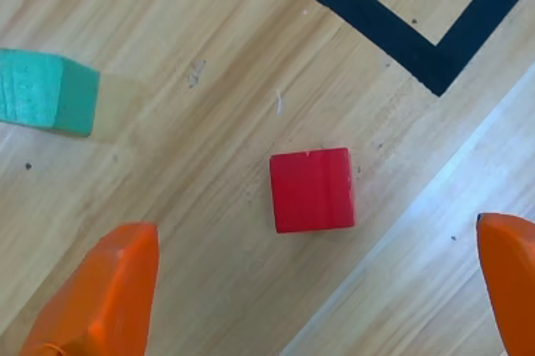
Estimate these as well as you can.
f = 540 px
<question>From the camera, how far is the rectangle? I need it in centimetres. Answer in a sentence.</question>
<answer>The camera is separated from the rectangle by 30.5 cm.</answer>
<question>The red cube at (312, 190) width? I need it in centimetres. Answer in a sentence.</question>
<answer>The breadth of the red cube at (312, 190) is about 4.1 cm.</answer>
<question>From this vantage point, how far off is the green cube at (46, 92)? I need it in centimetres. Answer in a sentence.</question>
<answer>From the lens, the green cube at (46, 92) is about 29.1 cm away.</answer>
